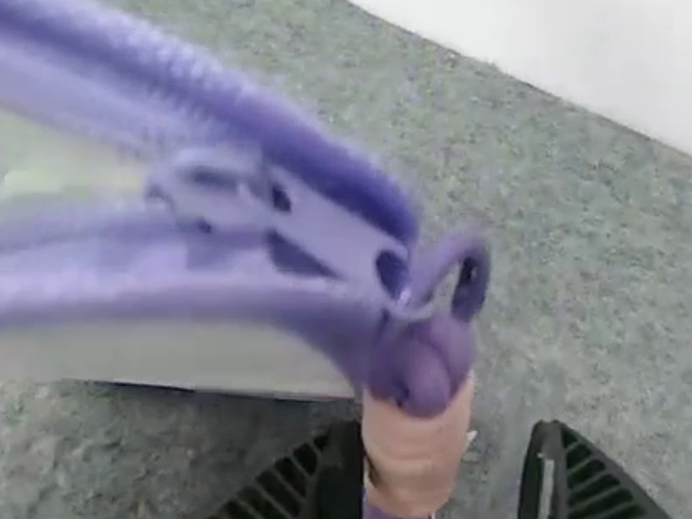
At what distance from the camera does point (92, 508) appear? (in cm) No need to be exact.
~24 centimeters
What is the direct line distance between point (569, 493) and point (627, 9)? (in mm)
~315 millimeters
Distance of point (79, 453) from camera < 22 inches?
yes
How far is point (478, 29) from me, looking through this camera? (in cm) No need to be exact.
~41 centimeters
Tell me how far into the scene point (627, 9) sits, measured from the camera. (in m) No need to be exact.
~0.36 meters
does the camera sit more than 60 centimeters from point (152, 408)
no
